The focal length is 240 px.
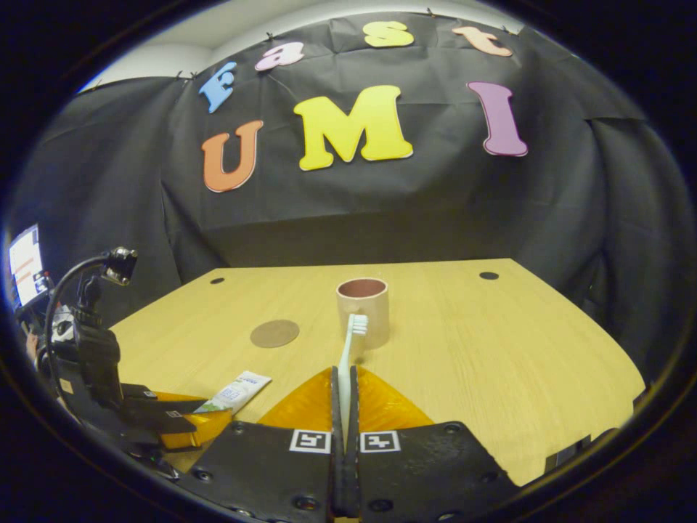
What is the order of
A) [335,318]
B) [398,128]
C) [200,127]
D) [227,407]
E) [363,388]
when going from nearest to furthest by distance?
[363,388] → [227,407] → [335,318] → [398,128] → [200,127]

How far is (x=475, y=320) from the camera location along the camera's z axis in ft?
1.101

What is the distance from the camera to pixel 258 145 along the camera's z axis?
704 mm

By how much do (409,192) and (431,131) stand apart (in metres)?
0.233

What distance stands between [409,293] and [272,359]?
12.53 inches

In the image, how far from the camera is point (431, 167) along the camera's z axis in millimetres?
586

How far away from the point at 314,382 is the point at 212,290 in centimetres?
62.0

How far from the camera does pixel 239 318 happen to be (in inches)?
16.91

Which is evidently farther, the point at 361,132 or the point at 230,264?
the point at 230,264

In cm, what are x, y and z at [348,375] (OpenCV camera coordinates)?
(0.0, 7.8, 12.4)

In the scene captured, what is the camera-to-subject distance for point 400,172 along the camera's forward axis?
2.035ft

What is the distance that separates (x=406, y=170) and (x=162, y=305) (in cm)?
84.2

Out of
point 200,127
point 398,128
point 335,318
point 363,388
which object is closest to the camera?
point 363,388

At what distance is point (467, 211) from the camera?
607 mm

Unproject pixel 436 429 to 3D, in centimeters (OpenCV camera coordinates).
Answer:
(3.3, 7.2, 6.1)

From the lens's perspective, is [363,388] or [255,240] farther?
[255,240]

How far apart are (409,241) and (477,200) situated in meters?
0.255

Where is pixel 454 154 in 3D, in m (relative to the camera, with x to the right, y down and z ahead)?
(0.302, -0.350, 0.549)

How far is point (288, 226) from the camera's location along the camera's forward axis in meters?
0.737

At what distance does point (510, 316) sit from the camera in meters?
0.323

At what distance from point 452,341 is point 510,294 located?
0.223 metres

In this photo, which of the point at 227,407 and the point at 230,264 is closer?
the point at 227,407

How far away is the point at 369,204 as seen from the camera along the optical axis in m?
0.669
